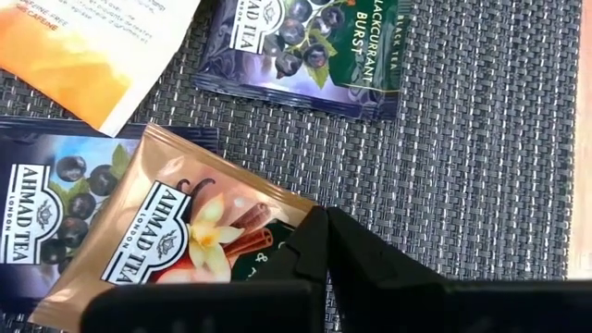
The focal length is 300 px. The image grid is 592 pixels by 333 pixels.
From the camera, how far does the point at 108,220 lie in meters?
0.09

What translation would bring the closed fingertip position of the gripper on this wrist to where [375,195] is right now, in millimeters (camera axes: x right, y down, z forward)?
(13, -9, -15)

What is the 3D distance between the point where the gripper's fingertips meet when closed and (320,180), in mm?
22

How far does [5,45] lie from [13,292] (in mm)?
76

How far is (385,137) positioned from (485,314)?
6.6 centimetres

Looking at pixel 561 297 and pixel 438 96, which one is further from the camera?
pixel 438 96

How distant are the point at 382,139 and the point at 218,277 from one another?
6.6cm

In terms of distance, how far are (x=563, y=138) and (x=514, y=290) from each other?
9.6 cm

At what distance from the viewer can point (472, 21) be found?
0.10m

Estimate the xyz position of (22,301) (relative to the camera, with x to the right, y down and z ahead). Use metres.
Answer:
(-0.085, 0.041, 0.091)

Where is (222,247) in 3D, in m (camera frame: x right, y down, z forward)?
(-0.024, 0.024, 0.089)

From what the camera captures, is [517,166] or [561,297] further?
[517,166]

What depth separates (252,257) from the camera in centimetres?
9.1

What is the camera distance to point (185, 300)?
0.112ft

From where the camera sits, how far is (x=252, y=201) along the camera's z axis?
91mm

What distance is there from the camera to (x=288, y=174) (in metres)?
0.09

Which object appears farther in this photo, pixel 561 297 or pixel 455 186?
pixel 455 186

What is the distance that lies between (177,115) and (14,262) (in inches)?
2.64

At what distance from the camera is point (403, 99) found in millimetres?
98

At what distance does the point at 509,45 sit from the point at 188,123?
0.366ft

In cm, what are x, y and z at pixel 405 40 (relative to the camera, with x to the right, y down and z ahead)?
(3.4, -4.2, 9.9)

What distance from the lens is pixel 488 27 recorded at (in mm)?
103

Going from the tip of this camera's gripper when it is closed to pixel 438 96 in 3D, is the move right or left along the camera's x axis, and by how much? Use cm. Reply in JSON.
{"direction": "right", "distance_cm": 3.5}

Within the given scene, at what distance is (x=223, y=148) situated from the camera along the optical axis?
0.301 feet
